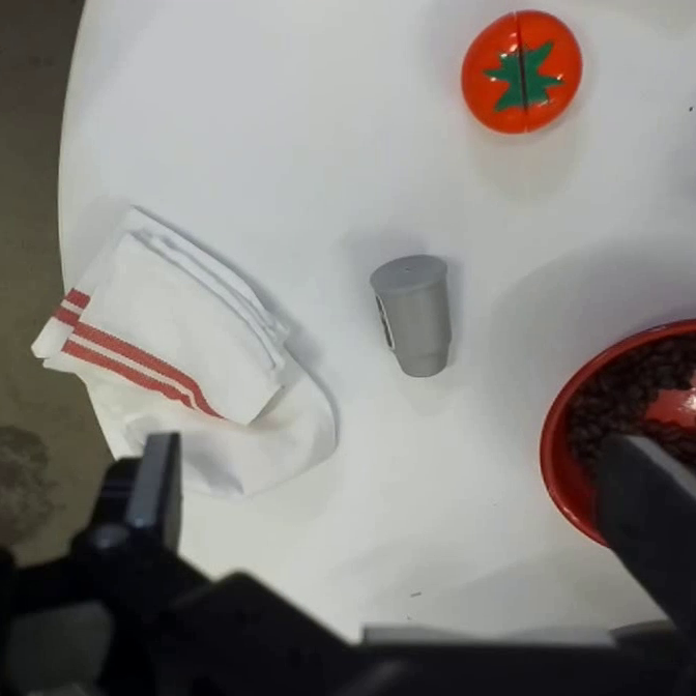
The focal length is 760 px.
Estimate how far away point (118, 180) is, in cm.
50.5
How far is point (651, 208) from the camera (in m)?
0.447
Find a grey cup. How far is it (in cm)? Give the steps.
Pixel: (415, 315)
Endpoints: (407, 256), (415, 377)
Apparent size = √((415 - 407)² + (377 - 256)²) = 121 px
Real size ≈ 7.6 cm
Depth = focal length · real size / apparent size = 760 · 7.6 / 121 = 47.7 cm
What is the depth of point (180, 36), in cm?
45.7
